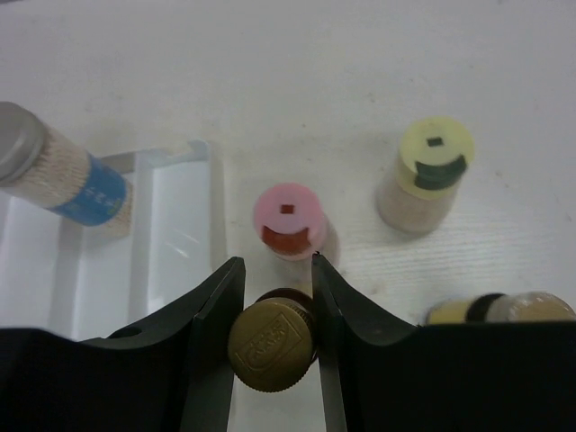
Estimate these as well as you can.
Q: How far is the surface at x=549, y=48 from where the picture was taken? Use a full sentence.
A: Seen from the camera, the surface at x=549, y=48 lies at a depth of 13.9 in.
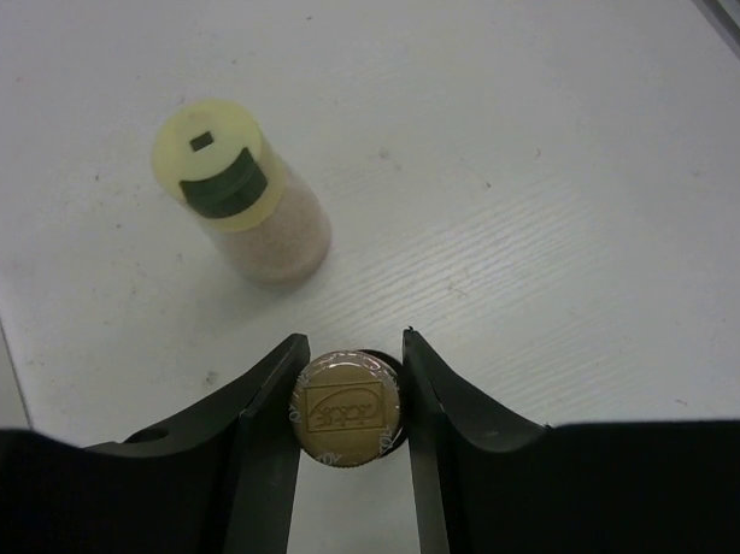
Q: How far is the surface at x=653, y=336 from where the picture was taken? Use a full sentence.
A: Seen from the camera, the surface at x=653, y=336 lies at a depth of 10.0 in.
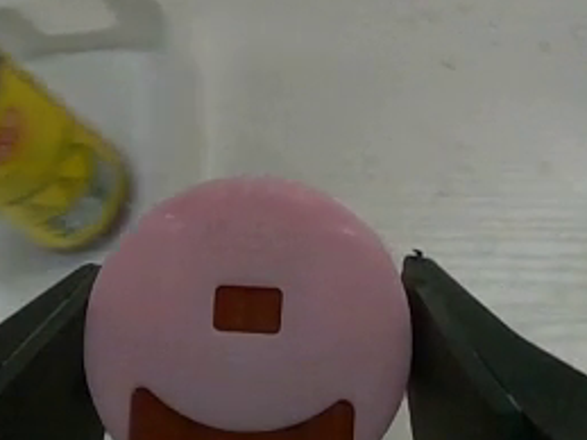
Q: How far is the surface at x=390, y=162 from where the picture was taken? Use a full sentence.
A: Seen from the camera, the surface at x=390, y=162 lies at a depth of 12.2 in.
